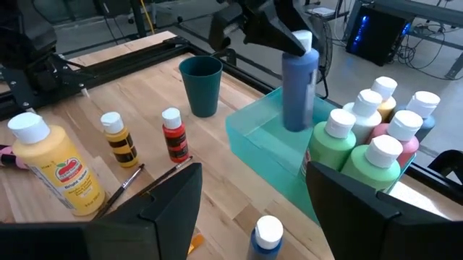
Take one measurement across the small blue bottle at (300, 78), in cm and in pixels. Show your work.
Actual size: about 14.9 cm
Edges: (300, 30), (300, 131)
Size in pixels = 131 - 30 = 101 px
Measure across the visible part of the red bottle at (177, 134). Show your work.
Actual size: about 3.2 cm
Edges: (165, 137), (185, 133)
Size in pixels = sqrt((185 - 165)^2 + (137 - 133)^2) = 20 px
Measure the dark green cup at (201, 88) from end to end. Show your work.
Actual size: about 12.3 cm
Edges: (201, 56), (201, 117)
Size in pixels = 117 - 56 = 61 px
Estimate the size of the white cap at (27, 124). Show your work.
Actual size: about 3.4 cm
Edges: (19, 114), (39, 141)
Size in pixels = sqrt((39 - 19)^2 + (141 - 114)^2) = 34 px
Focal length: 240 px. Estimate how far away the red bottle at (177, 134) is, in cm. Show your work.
Depth = focal length * actual size / size in pixels = 240 * 3.2 / 20 = 38.4 cm
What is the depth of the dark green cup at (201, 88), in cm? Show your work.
Depth = focal length * actual size / size in pixels = 240 * 12.3 / 61 = 48.4 cm
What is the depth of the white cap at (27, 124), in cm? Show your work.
Depth = focal length * actual size / size in pixels = 240 * 3.4 / 34 = 24.0 cm
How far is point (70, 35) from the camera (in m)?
2.805
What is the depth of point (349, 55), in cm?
268.4
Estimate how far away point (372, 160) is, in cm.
23.7
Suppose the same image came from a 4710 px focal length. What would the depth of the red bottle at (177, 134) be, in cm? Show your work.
Depth = focal length * actual size / size in pixels = 4710 * 3.2 / 20 = 753.6 cm
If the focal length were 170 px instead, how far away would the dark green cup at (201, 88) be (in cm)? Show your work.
Depth = focal length * actual size / size in pixels = 170 * 12.3 / 61 = 34.3 cm
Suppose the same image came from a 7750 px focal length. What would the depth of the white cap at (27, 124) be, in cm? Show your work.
Depth = focal length * actual size / size in pixels = 7750 * 3.4 / 34 = 775.0 cm
